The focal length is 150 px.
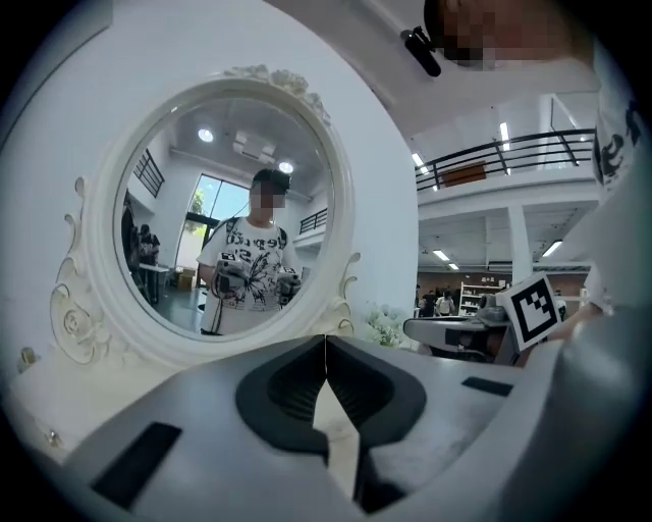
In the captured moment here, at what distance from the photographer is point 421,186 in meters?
2.766

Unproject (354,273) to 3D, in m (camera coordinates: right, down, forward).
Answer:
(0.072, 0.034, 0.393)

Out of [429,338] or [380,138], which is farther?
[380,138]

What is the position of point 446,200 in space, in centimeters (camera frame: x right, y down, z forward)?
(207.7, -104.1, 215.9)

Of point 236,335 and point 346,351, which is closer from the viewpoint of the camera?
point 346,351

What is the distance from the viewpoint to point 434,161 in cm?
257.1

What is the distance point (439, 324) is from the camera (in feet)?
0.506

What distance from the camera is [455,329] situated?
14.0 cm

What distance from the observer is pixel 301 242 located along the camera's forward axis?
1.149 ft

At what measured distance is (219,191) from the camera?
0.843 ft

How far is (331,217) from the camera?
370 millimetres

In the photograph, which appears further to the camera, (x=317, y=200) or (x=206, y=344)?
(x=317, y=200)

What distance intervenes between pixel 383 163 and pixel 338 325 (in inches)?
26.13

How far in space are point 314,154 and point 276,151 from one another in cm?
10.1

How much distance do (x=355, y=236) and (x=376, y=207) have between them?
0.177m

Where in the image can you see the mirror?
(228, 215)

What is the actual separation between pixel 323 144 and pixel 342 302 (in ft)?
1.356

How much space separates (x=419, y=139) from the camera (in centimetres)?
285.0
